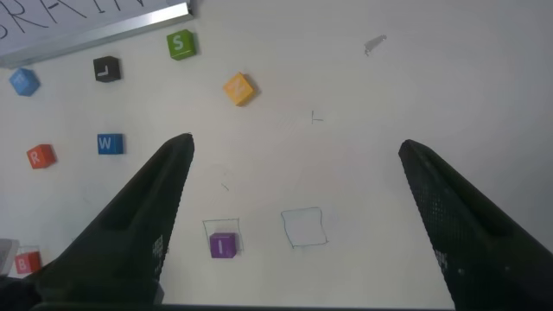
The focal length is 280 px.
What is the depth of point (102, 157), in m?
0.41
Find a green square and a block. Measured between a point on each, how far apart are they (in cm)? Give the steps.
Green square: at (179, 39), depth ≈ 35.3 cm
Block: at (106, 64), depth ≈ 38.0 cm
Offset across the image ≈ 11.1 cm
Depth offset = 38.0 − 35.3 = 2.7 cm
Straight-line distance = √(offset across the image² + depth offset²) = √(11.1² + 2.7²) = 11.4 cm
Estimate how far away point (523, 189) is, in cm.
29.7
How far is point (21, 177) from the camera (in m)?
0.45
